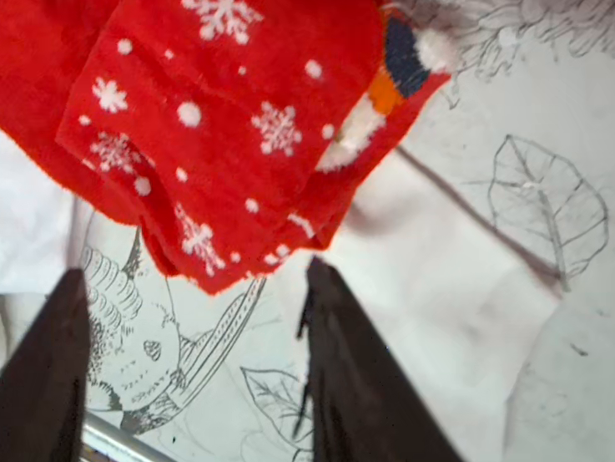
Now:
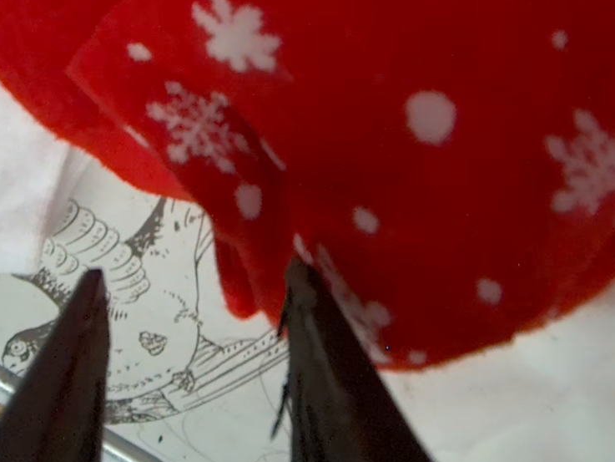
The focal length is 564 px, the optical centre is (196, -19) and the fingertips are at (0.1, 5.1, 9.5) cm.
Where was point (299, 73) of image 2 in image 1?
[136, 106]
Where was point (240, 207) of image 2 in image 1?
[138, 189]
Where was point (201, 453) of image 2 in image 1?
[203, 447]
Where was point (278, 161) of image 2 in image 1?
[151, 162]
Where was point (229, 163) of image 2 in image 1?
[130, 167]
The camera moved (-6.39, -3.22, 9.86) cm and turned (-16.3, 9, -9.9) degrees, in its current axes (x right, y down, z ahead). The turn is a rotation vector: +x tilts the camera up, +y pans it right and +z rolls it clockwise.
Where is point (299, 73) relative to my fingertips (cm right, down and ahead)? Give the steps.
Same point in image 1: (136, 106)
Lens distortion: small
With the camera's turn undone = (136, 106) rotated by (16.3, -9, 9.9) degrees = (39, -75)
Disparity in x = 39 - 299 = -260 px
Pixels from centre = 39 - 196 = -157 px
Depth = (focal length * move right - pixels from centre * move ahead) / disparity = (564 * (-6.39) - (-157) * 9.86) / (-260) = (-3603.96 - (-1548.02)) / (-260) = -2055.94 / (-260) = 7.9 cm
Right of the camera = (x - centre x) * depth / focal length = (299 - 196) * 7.9 / 564 = 1.4 cm
Down from the camera = (y - centre y) * depth / focal length = (73 - (-19)) * 7.9 / 564 = 1.3 cm
From the fingertips = (right, down, depth) - fingertips = (1.4, 1.3, 7.9) - (0.1, 5.1, 9.5) = (1.3, -3.8, -1.6) cm
Between the fingers? no
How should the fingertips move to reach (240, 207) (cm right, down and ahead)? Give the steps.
Same point in image 1: (138, 189)
Lens distortion: small
With the camera's turn undone = (138, 189) rotated by (16.3, -9, 9.9) degrees = (31, 4)
Disparity in x = 31 - 240 = -209 px
Pixels from centre = 31 - 196 = -165 px
Depth = (focal length * move right - pixels from centre * move ahead) / disparity = (564 * (-6.39) - (-165) * 9.86) / (-209) = (-3603.96 - (-1626.9)) / (-209) = -1977.06 / (-209) = 9.5 cm
Right of the camera: about 0.7 cm
Down from the camera: about 3.5 cm
From the fingertips = (right, down, depth) - fingertips = (0.7, 3.5, 9.5) - (0.1, 5.1, 9.5) = (0.6, -1.6, 0.0) cm
Between the fingers? maybe
